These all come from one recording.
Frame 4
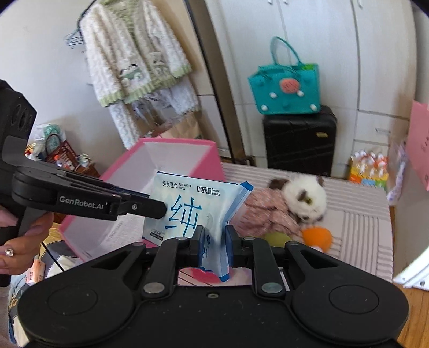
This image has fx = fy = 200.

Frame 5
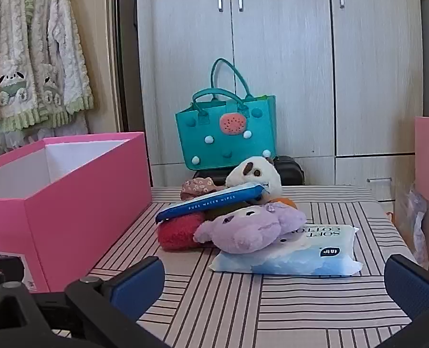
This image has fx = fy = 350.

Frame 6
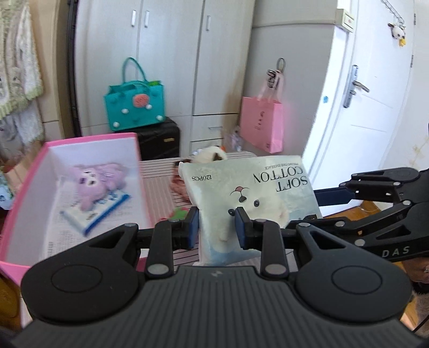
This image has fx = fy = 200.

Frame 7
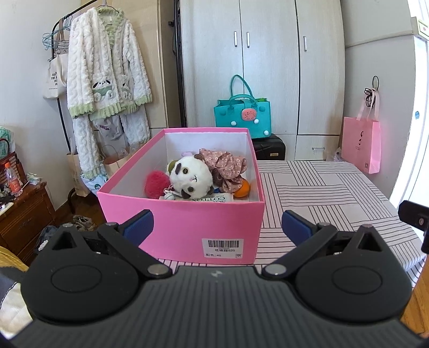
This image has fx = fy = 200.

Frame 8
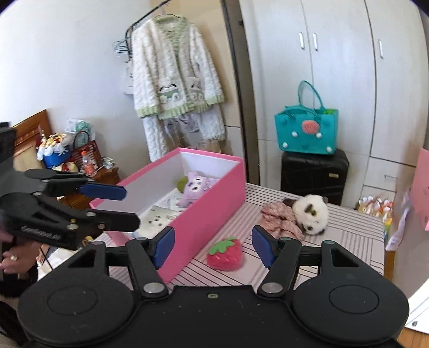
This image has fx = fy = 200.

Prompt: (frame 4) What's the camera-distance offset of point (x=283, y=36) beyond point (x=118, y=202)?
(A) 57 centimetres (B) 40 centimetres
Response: A

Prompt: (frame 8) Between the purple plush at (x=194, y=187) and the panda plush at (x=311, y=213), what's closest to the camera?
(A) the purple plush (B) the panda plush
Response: B

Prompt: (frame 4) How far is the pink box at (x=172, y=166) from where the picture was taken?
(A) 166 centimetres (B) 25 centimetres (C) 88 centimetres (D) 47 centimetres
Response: D

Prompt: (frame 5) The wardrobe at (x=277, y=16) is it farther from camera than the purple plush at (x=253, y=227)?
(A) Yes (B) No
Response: A

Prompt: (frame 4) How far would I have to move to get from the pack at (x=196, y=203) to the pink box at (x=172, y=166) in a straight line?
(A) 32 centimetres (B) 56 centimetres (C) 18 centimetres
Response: A

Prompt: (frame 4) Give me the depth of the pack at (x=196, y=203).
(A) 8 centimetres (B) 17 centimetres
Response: B

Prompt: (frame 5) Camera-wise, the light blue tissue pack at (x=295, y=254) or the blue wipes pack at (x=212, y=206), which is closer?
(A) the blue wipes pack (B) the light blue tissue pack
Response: B

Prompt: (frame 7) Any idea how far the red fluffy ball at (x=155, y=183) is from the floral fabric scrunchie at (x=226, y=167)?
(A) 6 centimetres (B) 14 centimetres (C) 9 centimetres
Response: B

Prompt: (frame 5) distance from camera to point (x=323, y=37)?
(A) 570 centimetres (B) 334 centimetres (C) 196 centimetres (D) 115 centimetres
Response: D

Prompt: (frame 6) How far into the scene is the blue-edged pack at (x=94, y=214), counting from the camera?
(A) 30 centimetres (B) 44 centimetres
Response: A

